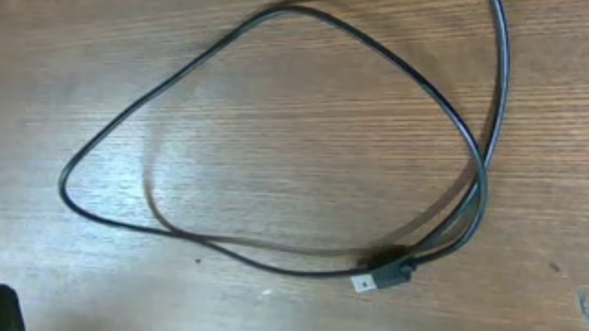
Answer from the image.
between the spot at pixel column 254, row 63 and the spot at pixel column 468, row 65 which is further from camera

the spot at pixel column 254, row 63

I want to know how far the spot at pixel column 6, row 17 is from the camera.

330 mm

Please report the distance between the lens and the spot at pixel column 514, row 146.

240 mm

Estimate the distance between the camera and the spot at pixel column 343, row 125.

270 mm

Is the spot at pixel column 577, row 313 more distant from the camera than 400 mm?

no

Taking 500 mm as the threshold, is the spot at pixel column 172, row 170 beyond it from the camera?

no

